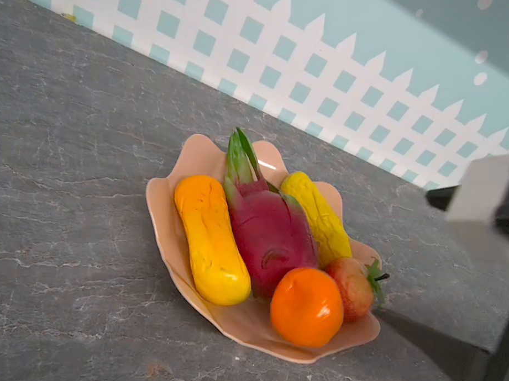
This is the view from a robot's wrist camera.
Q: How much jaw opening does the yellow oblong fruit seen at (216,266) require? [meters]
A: 0.039
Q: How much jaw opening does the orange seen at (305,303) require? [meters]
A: 0.057
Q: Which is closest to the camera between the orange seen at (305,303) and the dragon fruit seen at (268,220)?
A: orange
